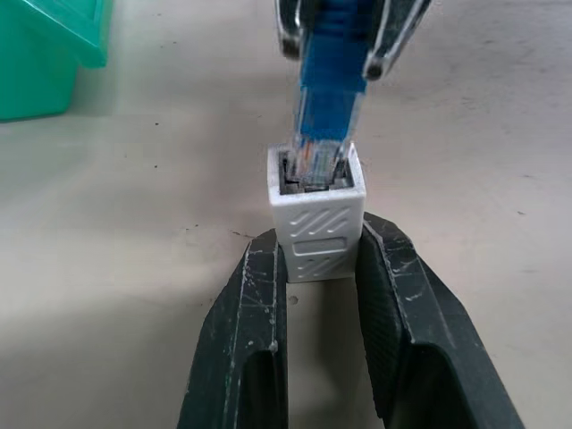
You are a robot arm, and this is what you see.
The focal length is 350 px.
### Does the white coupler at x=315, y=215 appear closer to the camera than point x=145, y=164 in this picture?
yes

